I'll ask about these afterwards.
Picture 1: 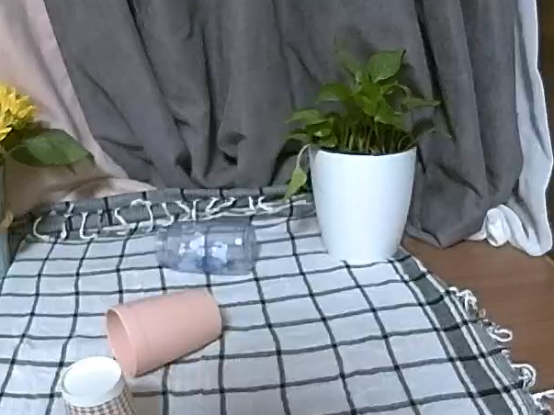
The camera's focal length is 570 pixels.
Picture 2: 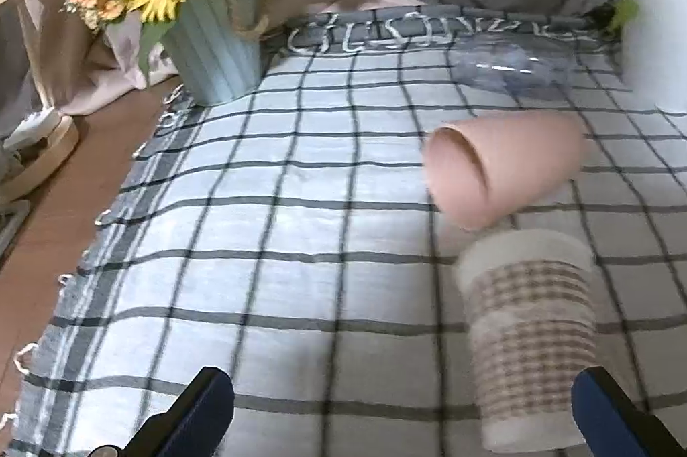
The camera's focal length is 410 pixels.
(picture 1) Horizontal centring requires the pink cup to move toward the right.
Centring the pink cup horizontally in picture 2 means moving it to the left.
